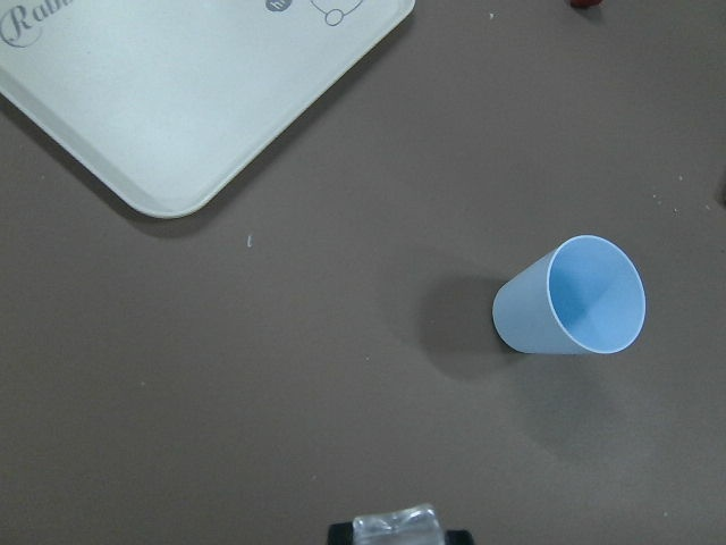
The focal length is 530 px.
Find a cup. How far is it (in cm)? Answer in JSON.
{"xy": [575, 301], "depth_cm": 39.2}
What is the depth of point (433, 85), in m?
0.444
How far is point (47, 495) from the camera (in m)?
0.286
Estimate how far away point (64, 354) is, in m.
0.306
